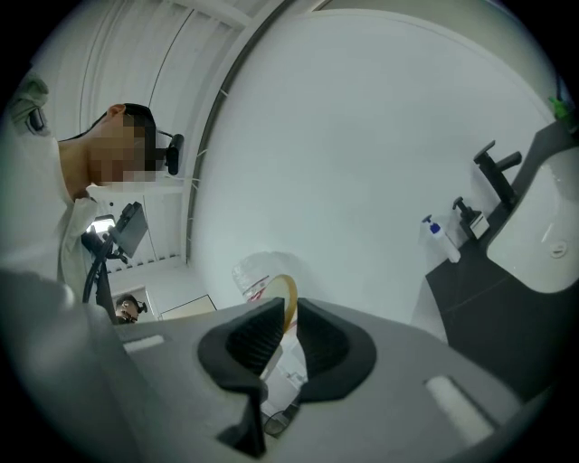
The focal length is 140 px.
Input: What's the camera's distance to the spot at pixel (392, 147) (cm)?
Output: 36.2 centimeters.
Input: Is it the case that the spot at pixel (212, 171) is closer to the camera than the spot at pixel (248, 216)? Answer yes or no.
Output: no
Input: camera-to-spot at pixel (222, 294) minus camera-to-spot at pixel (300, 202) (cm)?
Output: 96.5 centimeters behind.
